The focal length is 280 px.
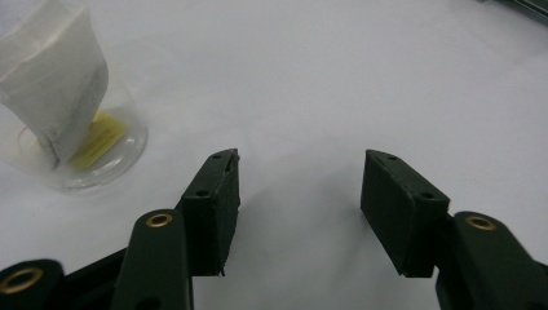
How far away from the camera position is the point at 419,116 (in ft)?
0.458

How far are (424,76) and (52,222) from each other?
19.3cm

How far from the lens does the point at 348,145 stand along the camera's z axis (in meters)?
0.132

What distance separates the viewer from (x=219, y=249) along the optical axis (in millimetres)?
70

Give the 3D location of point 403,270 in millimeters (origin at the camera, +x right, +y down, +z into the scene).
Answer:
(33, 30, 71)

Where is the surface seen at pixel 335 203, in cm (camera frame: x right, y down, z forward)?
(2.5, 2.0, 11.6)

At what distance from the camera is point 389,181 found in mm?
78

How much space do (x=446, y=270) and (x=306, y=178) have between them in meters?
0.066

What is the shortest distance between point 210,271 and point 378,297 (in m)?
0.062

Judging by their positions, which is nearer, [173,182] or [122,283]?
[122,283]

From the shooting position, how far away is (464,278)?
0.054 meters

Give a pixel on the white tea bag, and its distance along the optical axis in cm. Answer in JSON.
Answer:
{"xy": [54, 83], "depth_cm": 8.2}

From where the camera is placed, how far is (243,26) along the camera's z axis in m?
0.184

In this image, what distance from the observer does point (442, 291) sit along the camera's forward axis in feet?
0.214

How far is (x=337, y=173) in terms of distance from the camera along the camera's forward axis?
0.124 m

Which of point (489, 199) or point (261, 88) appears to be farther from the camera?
point (261, 88)

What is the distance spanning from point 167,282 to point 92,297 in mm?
21

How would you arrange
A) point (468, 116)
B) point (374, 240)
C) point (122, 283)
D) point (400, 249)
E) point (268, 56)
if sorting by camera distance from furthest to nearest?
point (268, 56), point (468, 116), point (374, 240), point (400, 249), point (122, 283)
